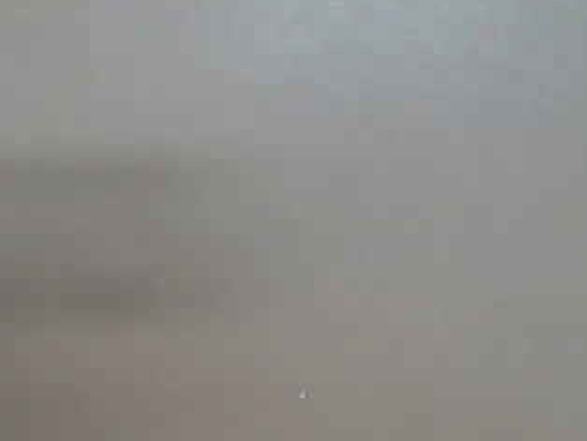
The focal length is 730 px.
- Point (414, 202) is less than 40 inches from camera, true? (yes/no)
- yes
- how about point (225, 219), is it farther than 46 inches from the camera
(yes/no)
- no
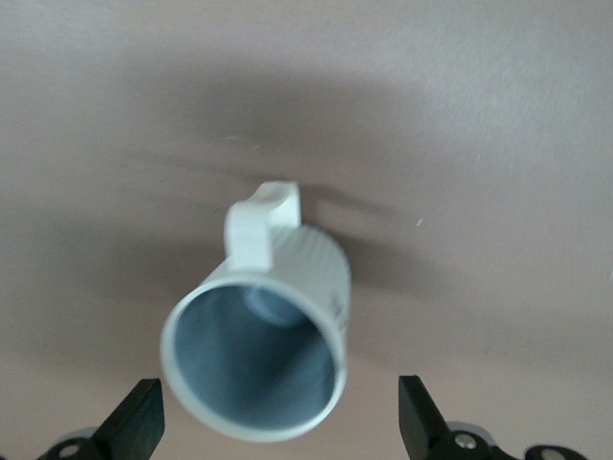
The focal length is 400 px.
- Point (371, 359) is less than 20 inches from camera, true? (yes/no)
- yes
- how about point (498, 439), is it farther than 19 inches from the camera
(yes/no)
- no
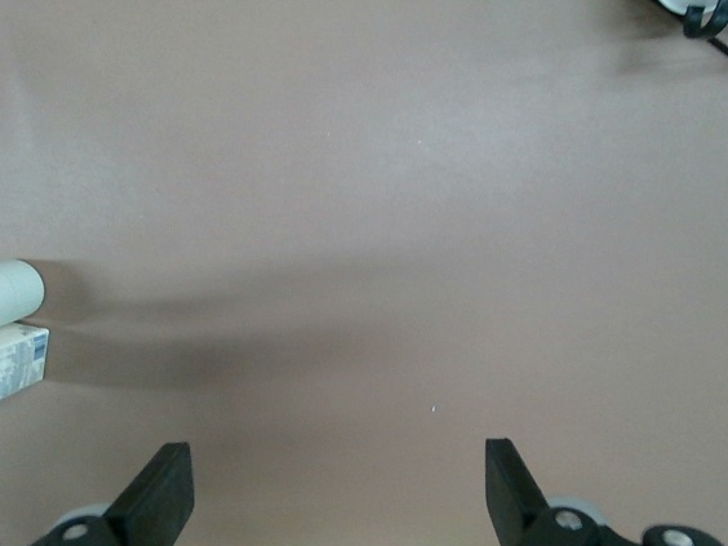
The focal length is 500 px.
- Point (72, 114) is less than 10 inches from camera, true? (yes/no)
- no
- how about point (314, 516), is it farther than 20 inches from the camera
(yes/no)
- yes
